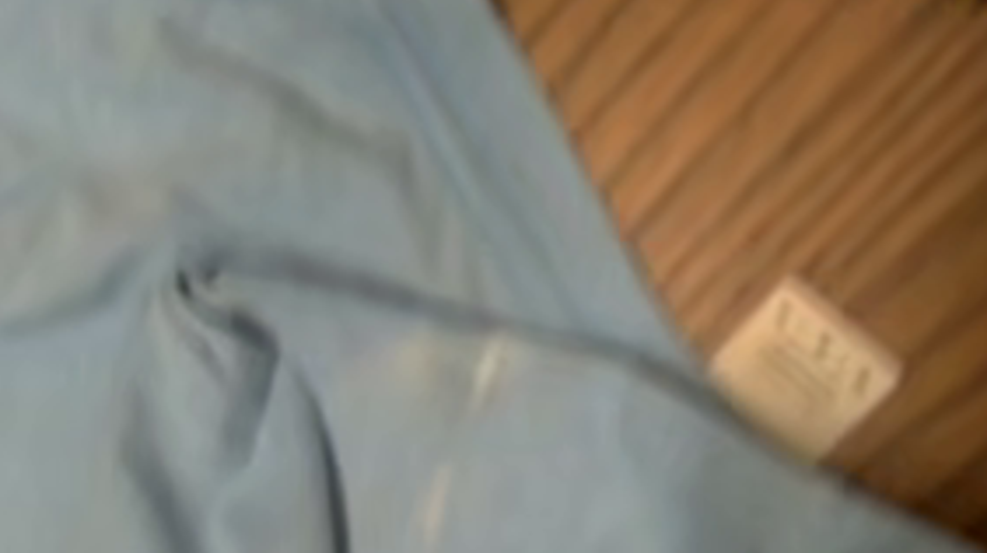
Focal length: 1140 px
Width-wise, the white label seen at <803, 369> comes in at 1 in.
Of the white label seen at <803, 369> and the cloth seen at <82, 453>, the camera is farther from the cloth.
